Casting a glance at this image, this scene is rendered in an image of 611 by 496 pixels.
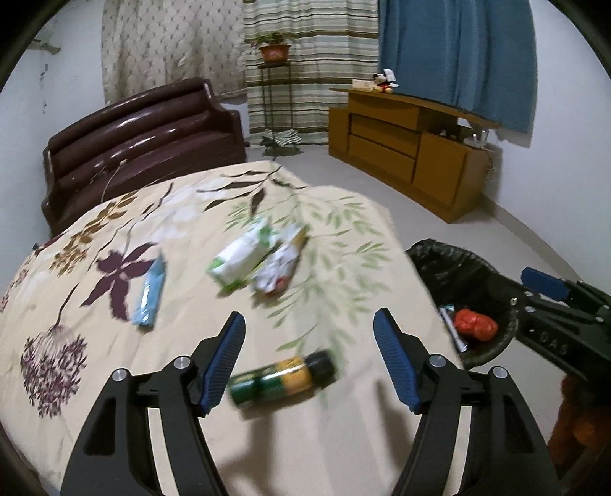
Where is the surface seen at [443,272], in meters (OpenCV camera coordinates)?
(0.258, 0.032, 0.399)

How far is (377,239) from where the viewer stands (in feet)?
0.805

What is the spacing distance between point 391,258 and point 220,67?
107.92 inches

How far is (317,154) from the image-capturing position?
2162 mm

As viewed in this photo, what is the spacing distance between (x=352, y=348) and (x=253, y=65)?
2.722 meters

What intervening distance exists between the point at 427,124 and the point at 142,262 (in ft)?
5.008

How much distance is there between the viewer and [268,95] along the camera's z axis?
1922 millimetres

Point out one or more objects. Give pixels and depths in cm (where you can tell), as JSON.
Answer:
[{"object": "floral beige tabletop", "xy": [75, 410]}, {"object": "green-and-yellow bottle", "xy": [280, 378], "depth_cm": 12.6}, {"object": "blue wrapper", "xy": [150, 295], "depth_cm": 18.3}]

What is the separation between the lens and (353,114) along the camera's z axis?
5.203ft

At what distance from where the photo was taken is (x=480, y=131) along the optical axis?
0.966m

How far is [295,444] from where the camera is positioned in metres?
0.110

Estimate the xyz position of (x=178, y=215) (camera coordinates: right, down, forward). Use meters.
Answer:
(-0.186, -0.058, 0.293)

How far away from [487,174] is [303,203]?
158.7 cm

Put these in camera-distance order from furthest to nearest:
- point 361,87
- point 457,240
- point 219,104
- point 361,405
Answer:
1. point 219,104
2. point 361,87
3. point 457,240
4. point 361,405

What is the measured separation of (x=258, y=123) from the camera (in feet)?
7.217

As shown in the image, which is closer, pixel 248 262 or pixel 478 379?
pixel 478 379

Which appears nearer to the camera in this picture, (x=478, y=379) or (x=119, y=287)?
(x=478, y=379)

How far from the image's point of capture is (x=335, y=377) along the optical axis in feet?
0.471
